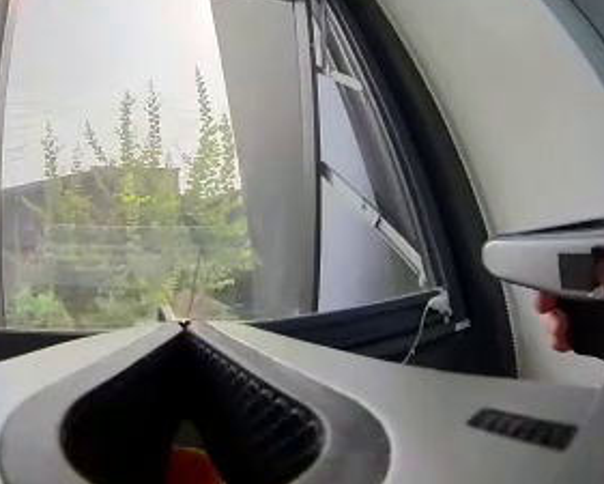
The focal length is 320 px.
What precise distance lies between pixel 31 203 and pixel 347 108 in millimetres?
661

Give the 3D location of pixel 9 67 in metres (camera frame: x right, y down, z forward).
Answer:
(-0.529, -0.308, 0.377)

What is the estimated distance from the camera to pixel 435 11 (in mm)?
465

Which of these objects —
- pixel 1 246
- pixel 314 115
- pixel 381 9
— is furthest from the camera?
pixel 314 115

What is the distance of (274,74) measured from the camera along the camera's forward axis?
0.68m

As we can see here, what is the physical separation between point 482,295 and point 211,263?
482 mm

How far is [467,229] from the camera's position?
47.4 centimetres

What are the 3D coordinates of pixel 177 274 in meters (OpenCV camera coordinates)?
(-0.247, 0.073, 0.637)

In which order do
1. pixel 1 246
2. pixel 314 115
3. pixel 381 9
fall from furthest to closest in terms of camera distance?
1. pixel 314 115
2. pixel 381 9
3. pixel 1 246

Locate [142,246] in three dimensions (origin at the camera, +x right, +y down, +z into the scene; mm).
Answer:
(-305, 18, 589)

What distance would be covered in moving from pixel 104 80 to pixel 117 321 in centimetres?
49.0

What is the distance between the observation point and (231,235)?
68.4cm

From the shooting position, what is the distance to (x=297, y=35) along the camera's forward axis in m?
0.68

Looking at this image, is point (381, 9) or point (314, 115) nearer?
point (381, 9)

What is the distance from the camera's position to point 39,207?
18.42 inches

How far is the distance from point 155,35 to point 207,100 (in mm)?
178

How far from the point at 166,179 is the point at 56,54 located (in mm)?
340

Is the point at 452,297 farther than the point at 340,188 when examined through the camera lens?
No

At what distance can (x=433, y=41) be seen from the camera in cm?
48.6

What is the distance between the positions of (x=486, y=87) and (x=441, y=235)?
21.8 cm

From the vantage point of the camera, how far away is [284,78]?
69.3 centimetres

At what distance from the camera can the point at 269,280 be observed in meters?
0.75

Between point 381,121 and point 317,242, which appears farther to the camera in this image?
point 317,242
